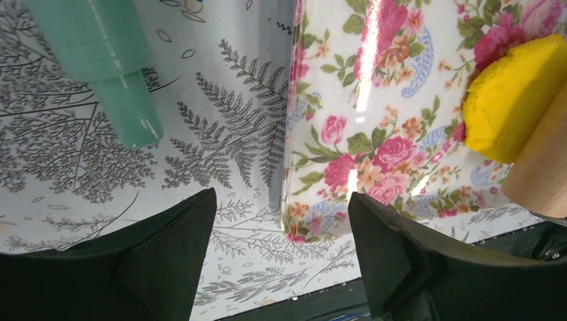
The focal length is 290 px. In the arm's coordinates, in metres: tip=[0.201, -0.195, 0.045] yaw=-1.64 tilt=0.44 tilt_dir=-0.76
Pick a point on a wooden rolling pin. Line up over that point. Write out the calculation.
Wooden rolling pin: at (534, 186)
Spot straight below the gripper: (264, 164)
Gap right in the image: about 0.167 m
Gap up in the image: about -0.014 m
Image right, in the arm's axes = (cos(yaw), sin(yaw)) = (cos(-1.64), sin(-1.64)) = (-0.069, -0.998)
Image up, in the arm's axes = (-sin(yaw), cos(yaw)) = (0.998, -0.069)
Move = gap right * image right + gap up * image up = 0.167 * (-0.069, -0.998) + (-0.014) * (0.998, -0.069) = (-0.025, -0.166) m
Goal = tip + move = (0.201, -0.195) + (-0.025, -0.166) = (0.176, -0.361) m
Distance to move = sqrt((-0.025)^2 + (-0.166)^2) = 0.168 m
Lined up already (within 0.02 m)? 0.168 >= 0.02, so no
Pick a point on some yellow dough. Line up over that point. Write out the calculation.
Yellow dough: at (514, 88)
Spot straight below the gripper: (264, 164)
Gap right in the image: about 0.161 m
Gap up in the image: about 0.041 m
Image right, in the arm's axes = (cos(yaw), sin(yaw)) = (cos(-1.64), sin(-1.64)) = (-0.069, -0.998)
Image up, in the arm's axes = (-sin(yaw), cos(yaw)) = (0.998, -0.069)
Move = gap right * image right + gap up * image up = 0.161 * (-0.069, -0.998) + 0.041 * (0.998, -0.069) = (0.030, -0.164) m
Goal = tip + move = (0.201, -0.195) + (0.030, -0.164) = (0.231, -0.359) m
Distance to move = sqrt(0.030^2 + (-0.164)^2) = 0.167 m
Lined up already (within 0.02 m)? 0.167 >= 0.02, so no
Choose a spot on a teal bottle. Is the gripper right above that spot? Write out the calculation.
Teal bottle: at (91, 29)
Spot straight below the gripper: (264, 164)
Gap right in the image: about -0.065 m
Gap up in the image: about 0.082 m
Image right, in the arm's axes = (cos(yaw), sin(yaw)) = (cos(-1.64), sin(-1.64)) = (-0.069, -0.998)
Image up, in the arm's axes = (-sin(yaw), cos(yaw)) = (0.998, -0.069)
Move = gap right * image right + gap up * image up = -0.065 * (-0.069, -0.998) + 0.082 * (0.998, -0.069) = (0.086, 0.059) m
Goal = tip + move = (0.201, -0.195) + (0.086, 0.059) = (0.287, -0.136) m
Distance to move = sqrt(0.086^2 + 0.059^2) = 0.104 m
Lined up (within 0.02 m)? 0.104 >= 0.02, so no
